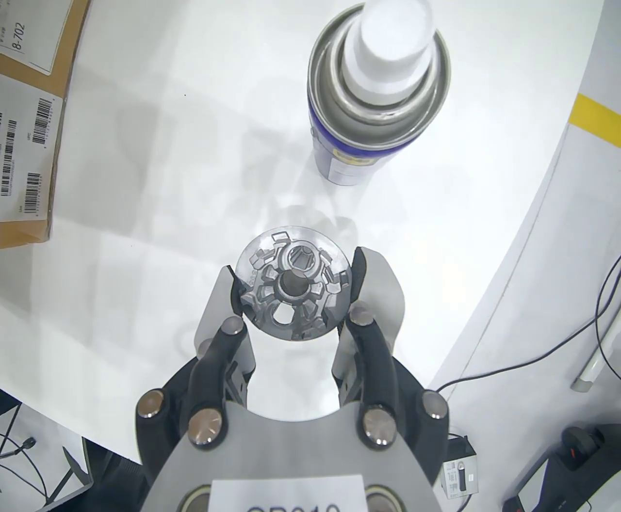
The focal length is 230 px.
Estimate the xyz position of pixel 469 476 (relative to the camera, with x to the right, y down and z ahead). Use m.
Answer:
(0.652, 0.833, 0.865)

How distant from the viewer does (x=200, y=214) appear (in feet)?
0.60

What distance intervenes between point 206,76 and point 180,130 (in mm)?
43

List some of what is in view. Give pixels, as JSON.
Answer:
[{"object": "blue cylindrical spray can", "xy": [375, 96]}, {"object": "round grey cast-metal disc", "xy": [293, 285]}]

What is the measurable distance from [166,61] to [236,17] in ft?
0.19

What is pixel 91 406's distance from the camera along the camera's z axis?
250 millimetres

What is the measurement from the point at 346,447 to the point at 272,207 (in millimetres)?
150

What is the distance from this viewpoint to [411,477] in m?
0.06

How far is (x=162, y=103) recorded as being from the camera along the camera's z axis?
0.539ft

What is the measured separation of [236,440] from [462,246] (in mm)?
182

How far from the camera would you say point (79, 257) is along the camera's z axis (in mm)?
203

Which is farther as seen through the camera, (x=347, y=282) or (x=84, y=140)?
(x=84, y=140)

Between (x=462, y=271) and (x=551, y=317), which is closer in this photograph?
(x=462, y=271)

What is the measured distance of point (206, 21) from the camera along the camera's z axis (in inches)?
5.79

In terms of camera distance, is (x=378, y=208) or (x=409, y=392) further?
(x=378, y=208)

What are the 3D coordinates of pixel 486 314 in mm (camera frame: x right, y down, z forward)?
(600, 171, 748)

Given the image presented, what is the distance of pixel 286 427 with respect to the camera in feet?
0.21

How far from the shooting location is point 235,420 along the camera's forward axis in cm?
6.5
